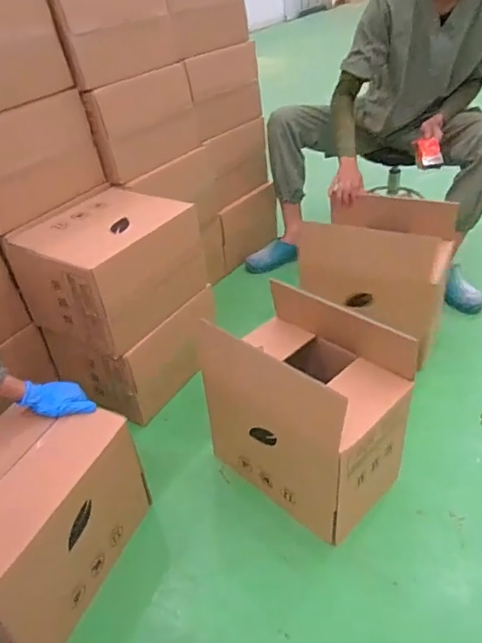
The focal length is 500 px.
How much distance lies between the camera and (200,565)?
1027 millimetres

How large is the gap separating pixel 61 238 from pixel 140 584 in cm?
79.1

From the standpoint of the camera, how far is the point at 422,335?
4.568 feet

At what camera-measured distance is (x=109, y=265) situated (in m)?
1.094

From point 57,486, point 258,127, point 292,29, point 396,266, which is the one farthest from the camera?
point 292,29

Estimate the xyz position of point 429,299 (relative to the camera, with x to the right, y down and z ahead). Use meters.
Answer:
(0.525, -0.062, 1.394)

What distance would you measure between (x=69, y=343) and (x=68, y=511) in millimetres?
543

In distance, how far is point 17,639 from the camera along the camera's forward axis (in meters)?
0.822

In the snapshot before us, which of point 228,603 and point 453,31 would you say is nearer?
point 228,603

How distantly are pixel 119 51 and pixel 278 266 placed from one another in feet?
2.773

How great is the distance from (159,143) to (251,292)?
0.695m

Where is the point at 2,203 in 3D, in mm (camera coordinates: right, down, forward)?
(-584, -290, 1223)

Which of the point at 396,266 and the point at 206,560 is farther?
the point at 396,266

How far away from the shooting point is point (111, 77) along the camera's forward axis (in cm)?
135.2

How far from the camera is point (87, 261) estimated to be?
3.754 ft

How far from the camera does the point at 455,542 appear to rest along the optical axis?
1.021 meters

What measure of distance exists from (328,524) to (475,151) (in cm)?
115.4

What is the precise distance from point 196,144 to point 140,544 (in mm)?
1210

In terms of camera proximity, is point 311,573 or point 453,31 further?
point 453,31

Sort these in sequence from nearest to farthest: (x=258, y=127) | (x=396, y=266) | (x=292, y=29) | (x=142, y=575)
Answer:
(x=142, y=575), (x=396, y=266), (x=258, y=127), (x=292, y=29)

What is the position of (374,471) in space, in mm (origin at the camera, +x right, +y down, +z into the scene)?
(269, 303, 1009)

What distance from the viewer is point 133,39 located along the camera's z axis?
54.50 inches

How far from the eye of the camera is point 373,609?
938 mm
